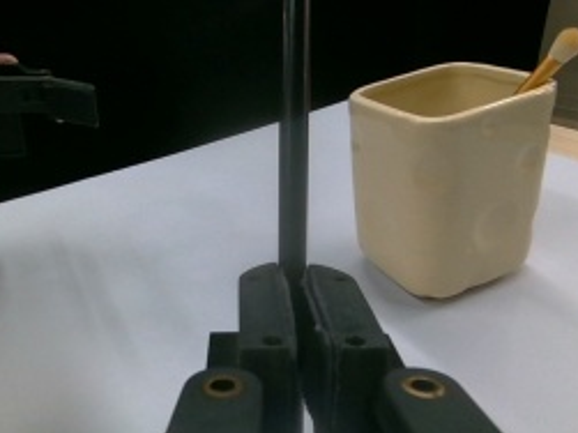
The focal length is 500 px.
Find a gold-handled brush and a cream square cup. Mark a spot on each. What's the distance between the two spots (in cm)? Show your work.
Gold-handled brush: pixel (551, 61), depth ≈ 23.7 cm
Cream square cup: pixel (450, 176), depth ≈ 24.1 cm
Difference across the image ≈ 7.2 cm
Depth difference = 24.1 - 23.7 = 0.4 cm
Straight-line distance = sqrt(difference across the image^2 + depth difference^2) = sqrt(7.2^2 + 0.4^2) = 7.2 cm
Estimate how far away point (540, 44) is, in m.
1.191
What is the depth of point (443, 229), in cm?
25.7
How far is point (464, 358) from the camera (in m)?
0.252
